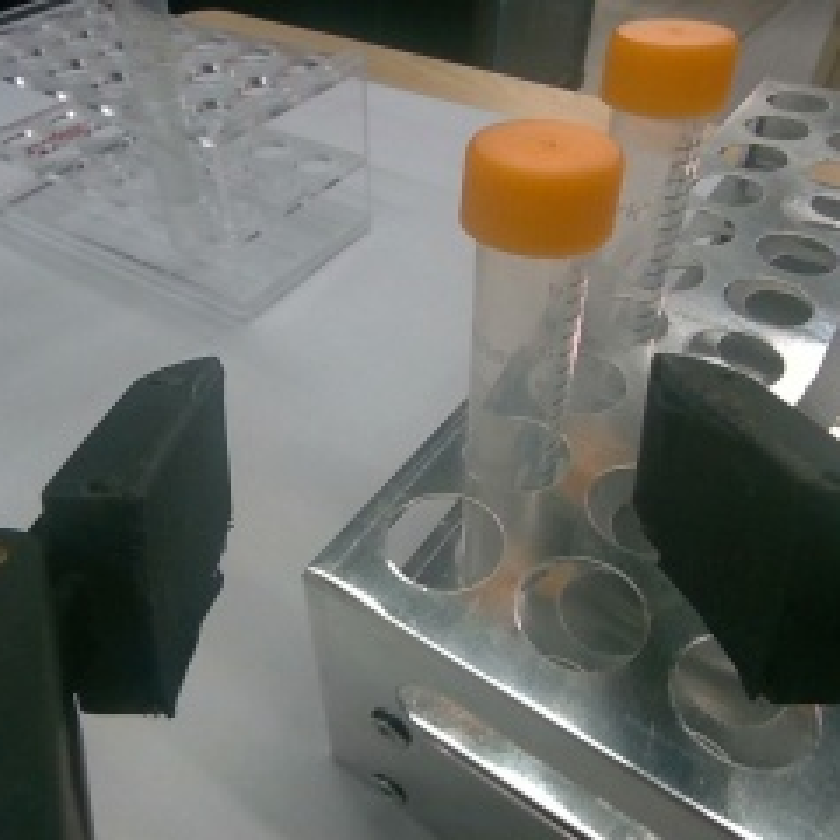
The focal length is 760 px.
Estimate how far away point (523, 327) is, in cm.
11.0
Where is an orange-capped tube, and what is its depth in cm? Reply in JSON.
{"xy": [544, 166], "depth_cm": 9.5}
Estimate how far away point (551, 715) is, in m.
0.101
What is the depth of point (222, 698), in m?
0.180
